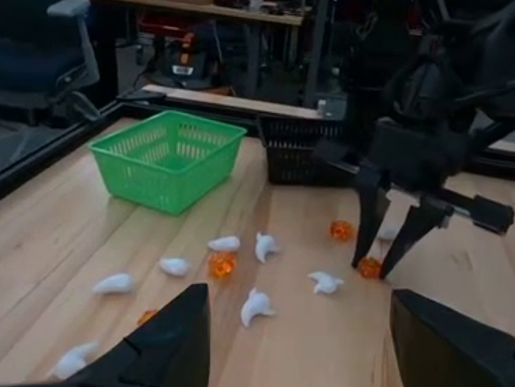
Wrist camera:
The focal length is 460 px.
If this image were rotated 180 degrees, which side of the gripper would the orange trinket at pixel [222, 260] be on, right or left?
Right
Relative to the orange trinket, does the gripper go toward or away from it when sliding slightly left in the camera's view?
Toward
